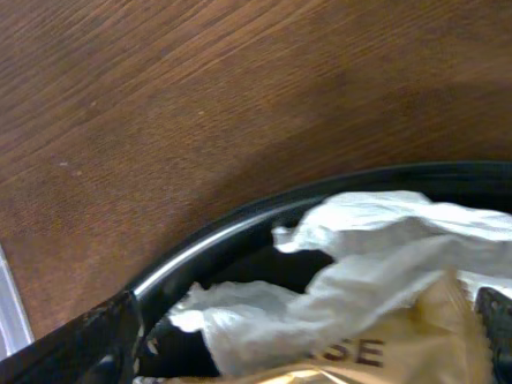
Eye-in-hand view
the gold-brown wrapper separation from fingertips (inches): 1
